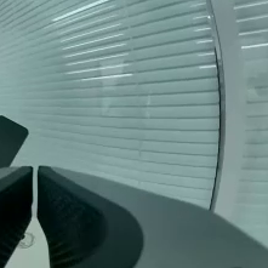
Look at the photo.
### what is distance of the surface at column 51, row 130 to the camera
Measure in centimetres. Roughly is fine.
48 centimetres

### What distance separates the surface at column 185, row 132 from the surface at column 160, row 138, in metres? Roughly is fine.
0.05 metres

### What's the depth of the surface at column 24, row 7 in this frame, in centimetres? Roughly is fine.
38 centimetres

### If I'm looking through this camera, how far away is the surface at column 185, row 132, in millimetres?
376 millimetres

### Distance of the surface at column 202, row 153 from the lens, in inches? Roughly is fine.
15 inches

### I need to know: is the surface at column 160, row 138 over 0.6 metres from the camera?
No

